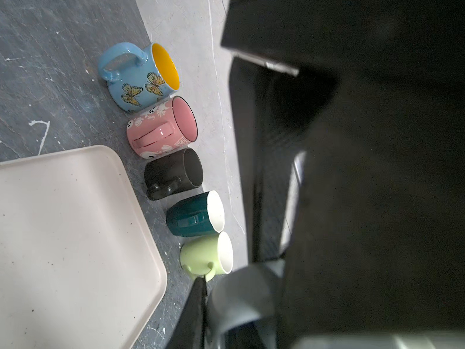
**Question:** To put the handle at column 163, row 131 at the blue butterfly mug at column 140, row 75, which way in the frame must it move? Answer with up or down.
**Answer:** up

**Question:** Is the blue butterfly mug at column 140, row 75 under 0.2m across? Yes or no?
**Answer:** yes

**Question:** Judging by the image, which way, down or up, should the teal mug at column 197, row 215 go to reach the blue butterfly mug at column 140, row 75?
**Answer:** up

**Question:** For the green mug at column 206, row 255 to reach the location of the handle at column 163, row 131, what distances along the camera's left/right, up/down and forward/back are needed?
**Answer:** 0.068m to the left, then 0.225m up, then 0.080m back

